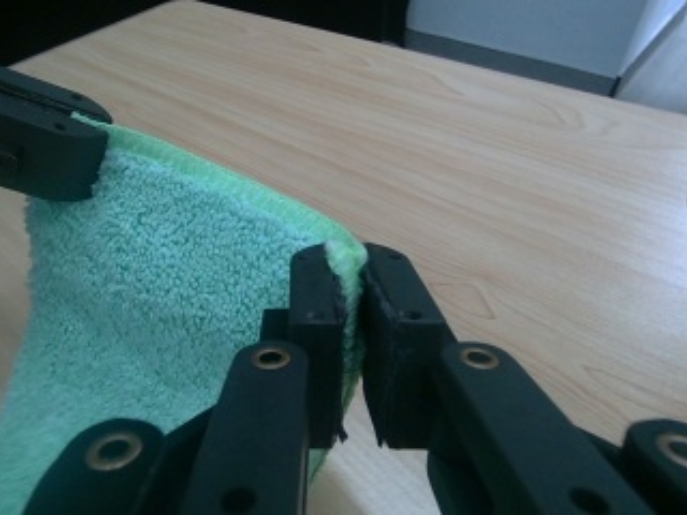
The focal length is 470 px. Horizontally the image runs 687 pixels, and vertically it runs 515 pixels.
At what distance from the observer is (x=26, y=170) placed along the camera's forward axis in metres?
0.10

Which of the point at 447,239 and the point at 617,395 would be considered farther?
the point at 447,239

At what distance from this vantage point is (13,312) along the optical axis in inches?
8.40

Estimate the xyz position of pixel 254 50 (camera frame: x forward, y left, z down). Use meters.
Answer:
(0.412, 0.080, -0.186)

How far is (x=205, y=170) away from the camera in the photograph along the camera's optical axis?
0.11 meters

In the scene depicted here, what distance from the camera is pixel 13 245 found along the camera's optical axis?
0.24 meters

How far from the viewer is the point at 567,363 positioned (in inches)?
7.59

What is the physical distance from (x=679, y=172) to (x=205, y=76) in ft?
1.11

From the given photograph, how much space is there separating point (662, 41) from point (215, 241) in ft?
7.06

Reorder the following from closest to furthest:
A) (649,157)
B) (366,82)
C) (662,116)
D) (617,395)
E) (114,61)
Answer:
(617,395) → (649,157) → (662,116) → (366,82) → (114,61)

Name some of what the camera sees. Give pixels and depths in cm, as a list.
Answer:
- towel (164, 312): 10.6 cm

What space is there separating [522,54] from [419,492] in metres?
1.68

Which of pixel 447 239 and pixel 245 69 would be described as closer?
pixel 447 239

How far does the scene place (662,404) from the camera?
0.18 m

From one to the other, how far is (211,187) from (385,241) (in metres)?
0.15

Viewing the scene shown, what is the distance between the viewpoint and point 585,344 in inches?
7.81

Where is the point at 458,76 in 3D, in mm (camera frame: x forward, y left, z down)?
(365, -87, -139)

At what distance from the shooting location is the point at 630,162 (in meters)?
0.28
